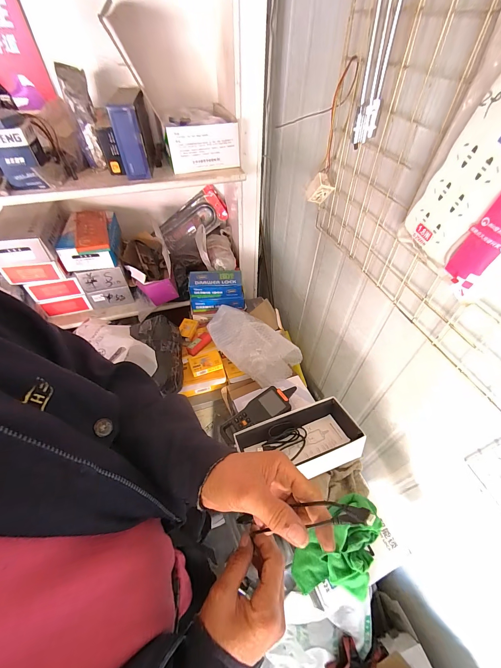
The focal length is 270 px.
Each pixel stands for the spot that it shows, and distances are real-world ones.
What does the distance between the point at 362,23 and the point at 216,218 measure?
61.6 cm

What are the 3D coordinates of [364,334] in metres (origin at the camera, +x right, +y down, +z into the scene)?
(0.288, 0.005, 0.683)

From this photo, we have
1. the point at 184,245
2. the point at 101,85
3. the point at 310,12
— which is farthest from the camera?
the point at 184,245

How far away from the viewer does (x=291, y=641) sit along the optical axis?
65.1 centimetres

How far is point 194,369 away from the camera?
82.1cm

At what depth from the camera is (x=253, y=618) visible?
0.248 m

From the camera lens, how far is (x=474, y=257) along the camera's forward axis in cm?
33.7

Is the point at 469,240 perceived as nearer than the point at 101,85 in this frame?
Yes

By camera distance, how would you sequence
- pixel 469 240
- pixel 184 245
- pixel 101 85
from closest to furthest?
pixel 469 240 → pixel 101 85 → pixel 184 245

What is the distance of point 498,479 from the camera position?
437mm

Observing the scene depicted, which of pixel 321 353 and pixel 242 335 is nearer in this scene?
pixel 242 335

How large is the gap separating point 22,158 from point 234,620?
0.860 metres

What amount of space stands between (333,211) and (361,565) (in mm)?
730

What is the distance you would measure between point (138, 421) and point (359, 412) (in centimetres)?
66.2

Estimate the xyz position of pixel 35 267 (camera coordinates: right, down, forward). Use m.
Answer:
(-0.584, -0.178, 0.760)

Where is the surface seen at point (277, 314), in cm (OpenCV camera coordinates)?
(8.8, -6.0, 87.7)

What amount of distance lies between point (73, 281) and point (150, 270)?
0.723ft

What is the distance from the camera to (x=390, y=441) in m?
0.695

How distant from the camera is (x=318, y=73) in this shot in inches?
26.78

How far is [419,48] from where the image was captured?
411 mm

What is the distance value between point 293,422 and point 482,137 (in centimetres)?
54.0

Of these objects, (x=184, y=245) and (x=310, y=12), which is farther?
(x=184, y=245)

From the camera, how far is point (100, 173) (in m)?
0.723
